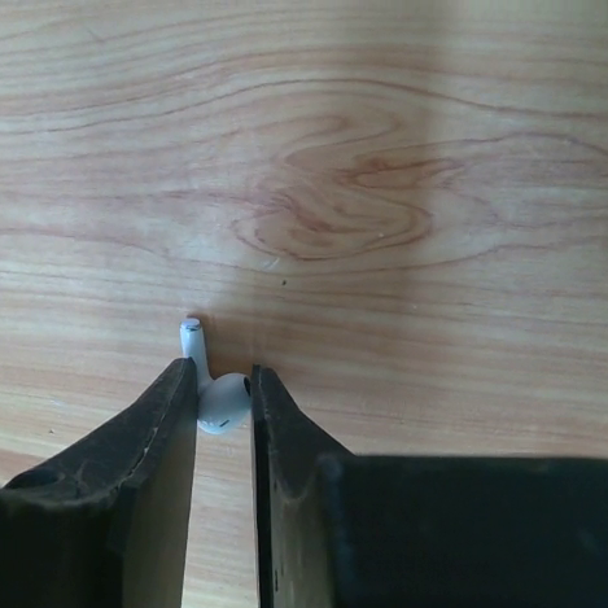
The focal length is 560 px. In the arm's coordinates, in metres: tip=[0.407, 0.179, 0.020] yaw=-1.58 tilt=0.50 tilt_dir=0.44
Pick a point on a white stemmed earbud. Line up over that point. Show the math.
White stemmed earbud: at (226, 392)
Where the gripper would land: (223, 375)
Error right in the picture ≈ 0.001 m
Error up in the picture ≈ -0.004 m
Picture right, in the arm's axes = (cos(yaw), sin(yaw)) = (cos(-1.58), sin(-1.58)) = (-0.009, -1.000)
Picture up, in the arm's axes = (-sin(yaw), cos(yaw)) = (1.000, -0.009)
Move = error right * picture right + error up * picture up = 0.001 * (-0.009, -1.000) + (-0.004) * (1.000, -0.009) = (-0.004, -0.001) m
Goal = tip + move = (0.407, 0.179) + (-0.004, -0.001) = (0.403, 0.178) m
Length of the move = sqrt((-0.004)^2 + (-0.001)^2) = 0.004 m
Lined up to begin with (within 0.02 m)? 0.004 < 0.02, so yes
